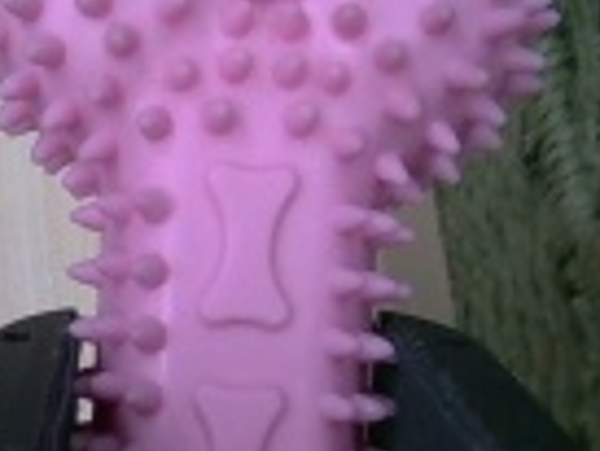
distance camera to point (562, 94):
7.3 in
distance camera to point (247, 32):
3.3 in
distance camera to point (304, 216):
3.2 in
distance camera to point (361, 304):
3.2 in
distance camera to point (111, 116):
3.2 in
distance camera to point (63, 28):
3.2 in
